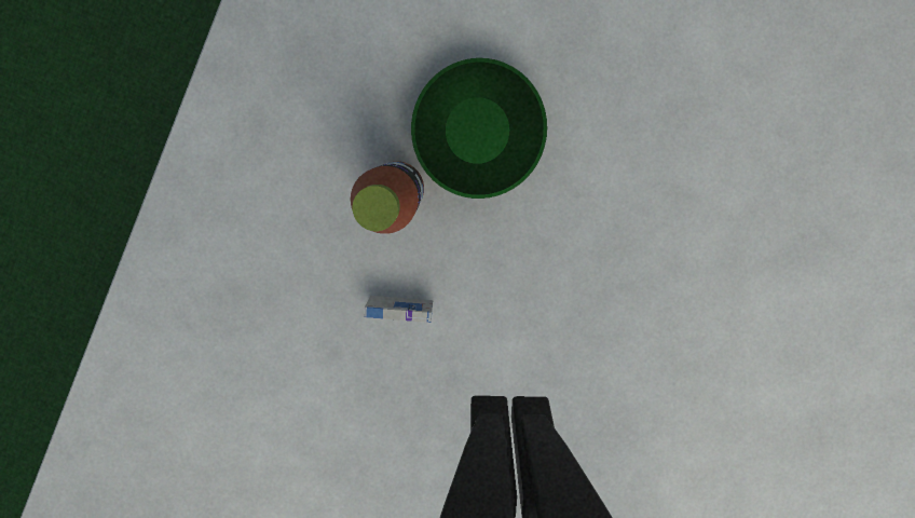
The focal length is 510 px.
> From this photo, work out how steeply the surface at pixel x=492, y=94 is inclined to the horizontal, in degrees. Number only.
42
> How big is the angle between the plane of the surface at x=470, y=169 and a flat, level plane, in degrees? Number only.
43
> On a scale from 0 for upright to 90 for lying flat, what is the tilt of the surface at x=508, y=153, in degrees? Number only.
48
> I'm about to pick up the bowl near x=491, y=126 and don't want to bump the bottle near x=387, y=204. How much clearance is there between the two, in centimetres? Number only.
0.8
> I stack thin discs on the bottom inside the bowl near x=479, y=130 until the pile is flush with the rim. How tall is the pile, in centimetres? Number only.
2.8
